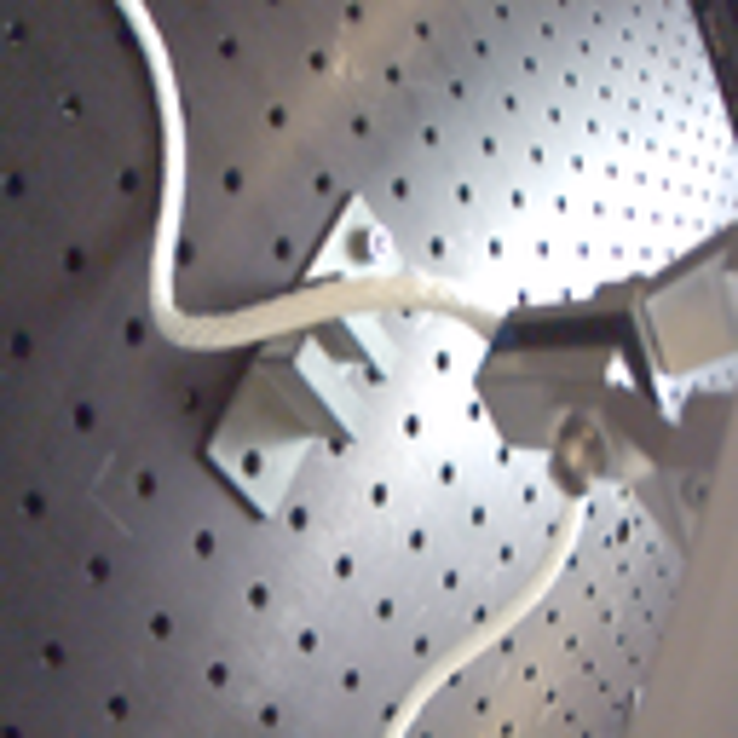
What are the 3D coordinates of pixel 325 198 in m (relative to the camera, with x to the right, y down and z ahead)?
(-0.017, -0.046, 0.210)

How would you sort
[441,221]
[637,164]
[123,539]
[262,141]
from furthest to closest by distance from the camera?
[637,164] → [441,221] → [262,141] → [123,539]

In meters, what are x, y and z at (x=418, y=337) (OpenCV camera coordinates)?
(0.017, -0.011, 0.235)

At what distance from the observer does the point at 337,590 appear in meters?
0.214

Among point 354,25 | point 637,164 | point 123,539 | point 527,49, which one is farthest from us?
point 637,164

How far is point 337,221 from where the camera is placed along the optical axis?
0.687ft

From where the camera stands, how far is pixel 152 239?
0.568 ft

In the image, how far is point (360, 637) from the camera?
0.724ft

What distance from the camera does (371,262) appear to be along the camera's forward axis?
215mm

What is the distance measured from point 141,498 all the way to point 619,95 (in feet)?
1.010

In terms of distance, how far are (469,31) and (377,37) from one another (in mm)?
54

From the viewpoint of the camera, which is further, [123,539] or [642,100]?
[642,100]

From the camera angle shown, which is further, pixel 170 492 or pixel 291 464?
pixel 291 464

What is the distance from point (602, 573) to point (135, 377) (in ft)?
0.861

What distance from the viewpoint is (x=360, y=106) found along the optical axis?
217mm

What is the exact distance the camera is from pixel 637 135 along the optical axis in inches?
13.37

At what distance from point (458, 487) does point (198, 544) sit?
0.109 meters

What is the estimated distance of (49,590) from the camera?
0.155 meters

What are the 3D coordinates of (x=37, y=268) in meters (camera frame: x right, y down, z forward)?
(-0.095, -0.022, 0.153)

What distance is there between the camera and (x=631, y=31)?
34.0cm

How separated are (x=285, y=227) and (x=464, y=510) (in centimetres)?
11.7

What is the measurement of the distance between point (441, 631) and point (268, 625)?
3.21 inches

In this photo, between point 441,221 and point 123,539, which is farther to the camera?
point 441,221
